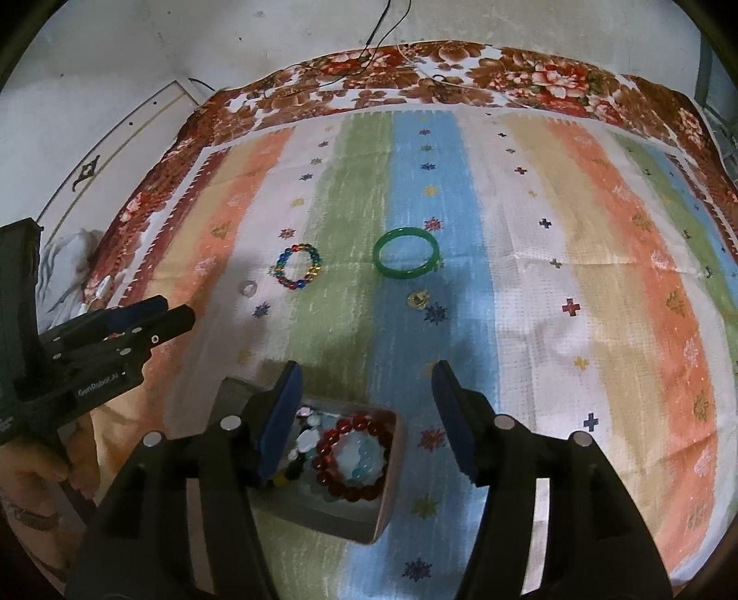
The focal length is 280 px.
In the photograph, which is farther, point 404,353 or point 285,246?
point 285,246

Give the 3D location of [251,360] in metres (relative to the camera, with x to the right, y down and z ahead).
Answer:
(-0.125, 0.066, 0.278)

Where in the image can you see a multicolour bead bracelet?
(299, 267)

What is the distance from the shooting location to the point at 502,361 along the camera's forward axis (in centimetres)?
23.0

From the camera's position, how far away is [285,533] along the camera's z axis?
6.91 inches

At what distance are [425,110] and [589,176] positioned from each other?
35.5 cm

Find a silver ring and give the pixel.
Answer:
(247, 288)

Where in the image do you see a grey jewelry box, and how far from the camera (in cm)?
[382, 516], 14.0 cm

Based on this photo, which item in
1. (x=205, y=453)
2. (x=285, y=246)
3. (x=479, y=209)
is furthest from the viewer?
(x=285, y=246)

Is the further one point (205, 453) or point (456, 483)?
point (456, 483)

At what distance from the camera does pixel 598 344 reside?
0.211 m

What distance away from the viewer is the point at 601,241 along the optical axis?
26.6cm

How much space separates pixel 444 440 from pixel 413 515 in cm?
7.0

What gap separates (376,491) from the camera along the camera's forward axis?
0.618 feet

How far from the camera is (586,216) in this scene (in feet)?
0.948

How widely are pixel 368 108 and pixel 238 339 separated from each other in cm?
55.8

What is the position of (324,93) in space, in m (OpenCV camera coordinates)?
(-0.126, -0.569, 0.632)

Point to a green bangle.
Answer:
(406, 253)

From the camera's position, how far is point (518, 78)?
0.512 m

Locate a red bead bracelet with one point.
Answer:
(352, 454)

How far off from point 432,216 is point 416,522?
0.327 metres

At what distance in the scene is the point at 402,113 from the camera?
1.641 ft
